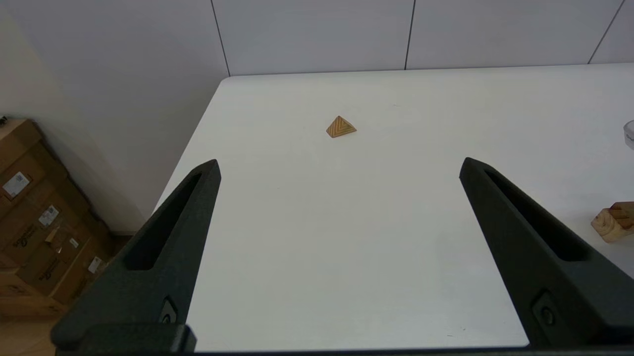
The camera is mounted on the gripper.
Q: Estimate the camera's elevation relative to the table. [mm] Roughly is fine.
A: 320 mm
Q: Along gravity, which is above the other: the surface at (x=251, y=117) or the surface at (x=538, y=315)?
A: The surface at (x=538, y=315)
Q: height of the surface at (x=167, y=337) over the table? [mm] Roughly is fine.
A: 261 mm
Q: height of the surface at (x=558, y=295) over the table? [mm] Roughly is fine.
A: 251 mm
